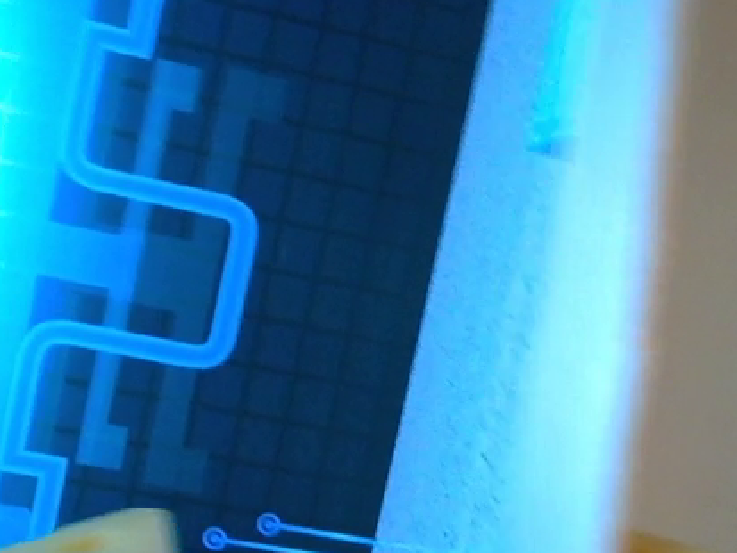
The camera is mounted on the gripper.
Query: Give me the depth of the point at (x=718, y=202). Tell me briefly.
Result: Close to 228 millimetres.
Query: Give me the depth of the point at (x=432, y=446). Tell me briefly.
Result: Close to 459 millimetres.
Query: Give me the depth of the point at (x=59, y=402). Tell me briefly.
Result: Close to 511 millimetres.
